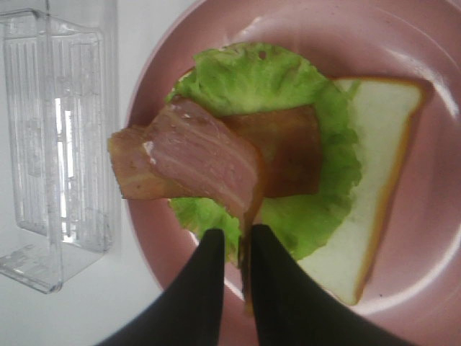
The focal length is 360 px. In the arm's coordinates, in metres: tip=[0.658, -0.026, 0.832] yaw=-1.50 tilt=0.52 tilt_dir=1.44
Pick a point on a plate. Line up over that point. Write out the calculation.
Plate: pixel (408, 39)
Spot straight below the gripper: (291, 195)
Offset right in the picture ~ 0.040 m
Offset up in the picture ~ 0.071 m
Picture right, in the arm's axes = (cos(yaw), sin(yaw)) = (cos(-1.50), sin(-1.50)) = (0.071, -0.997)
Picture up, in the arm's axes = (-sin(yaw), cos(yaw)) = (0.997, 0.071)
Move = offset right * picture right + offset up * picture up = 0.040 * (0.071, -0.997) + 0.071 * (0.997, 0.071) = (0.074, -0.035) m
New position = tip + move = (0.658, -0.026) + (0.074, -0.035) = (0.732, -0.061) m
Length of the move = sqrt(0.074**2 + (-0.035)**2) = 0.082 m
Lined up to begin with (within 0.02 m)? 0.082 >= 0.02, so no
